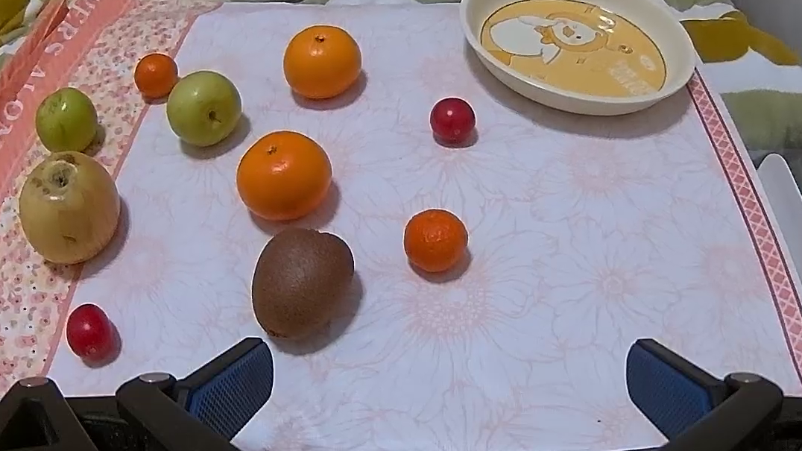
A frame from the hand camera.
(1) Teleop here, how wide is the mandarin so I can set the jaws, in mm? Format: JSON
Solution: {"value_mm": 35}
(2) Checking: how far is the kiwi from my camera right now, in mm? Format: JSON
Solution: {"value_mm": 274}
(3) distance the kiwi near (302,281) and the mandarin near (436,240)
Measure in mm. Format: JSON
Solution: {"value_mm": 77}
